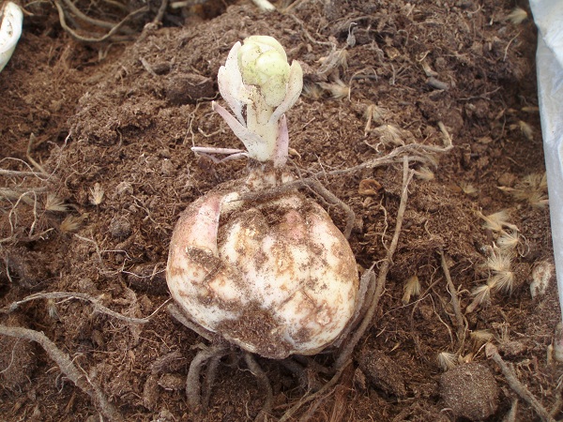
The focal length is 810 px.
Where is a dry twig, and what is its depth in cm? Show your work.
Pixel: (454, 303)
Opposite edges: (440, 248), (463, 348)
Size in the image = √((463 − 440)² + (348 − 248)²) = 103 px
Actual size ≈ 4.2 cm
Distance = focal length × actual size ÷ size in the image = 810 × 4.2 ÷ 103 = 33.0 cm
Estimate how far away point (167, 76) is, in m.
0.374
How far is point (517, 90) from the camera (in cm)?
39.1
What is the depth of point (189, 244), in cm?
29.7
